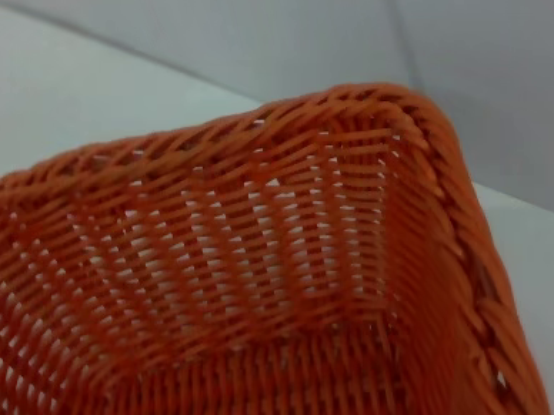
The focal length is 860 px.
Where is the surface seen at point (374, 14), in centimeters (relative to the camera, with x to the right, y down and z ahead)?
(4.2, -8.3, 37.1)

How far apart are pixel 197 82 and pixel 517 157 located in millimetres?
250

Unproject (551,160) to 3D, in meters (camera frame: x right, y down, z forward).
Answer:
(0.115, -0.020, 0.358)

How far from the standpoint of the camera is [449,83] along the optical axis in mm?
368

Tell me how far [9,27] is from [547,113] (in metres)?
0.503

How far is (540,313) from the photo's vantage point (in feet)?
1.184

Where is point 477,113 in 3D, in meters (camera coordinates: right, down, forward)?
(0.087, -0.041, 0.371)

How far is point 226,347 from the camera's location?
39.2cm

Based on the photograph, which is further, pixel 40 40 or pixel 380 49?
pixel 40 40

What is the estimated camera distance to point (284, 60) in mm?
460

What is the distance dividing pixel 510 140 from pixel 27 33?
45.0 cm

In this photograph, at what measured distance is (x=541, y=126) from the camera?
346 millimetres

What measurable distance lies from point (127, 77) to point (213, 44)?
0.108 m

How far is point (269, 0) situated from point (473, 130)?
0.398 ft

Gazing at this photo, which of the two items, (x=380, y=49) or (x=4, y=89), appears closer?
(x=380, y=49)

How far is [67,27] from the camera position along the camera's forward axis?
0.669m

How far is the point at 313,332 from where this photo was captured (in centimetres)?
38.4

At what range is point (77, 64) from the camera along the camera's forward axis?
0.630 metres

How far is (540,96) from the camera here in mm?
332

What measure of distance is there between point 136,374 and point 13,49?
0.372 meters
